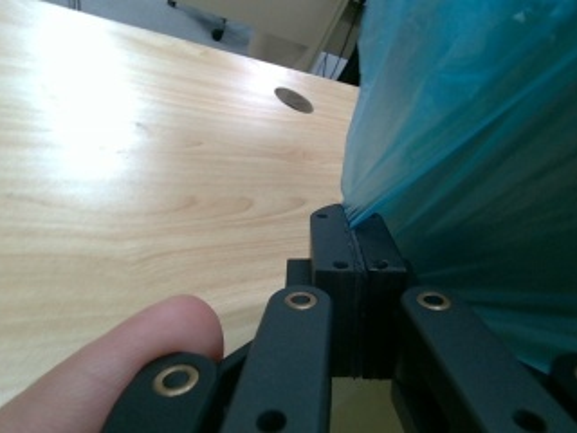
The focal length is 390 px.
### closer one? the spot at 348,361 / the spot at 92,166
the spot at 348,361

### I'd like the distance from the camera to the spot at 114,156.
25.4 cm

### Compute the depth of the spot at 329,284 in camera coordinates.
8.0 cm

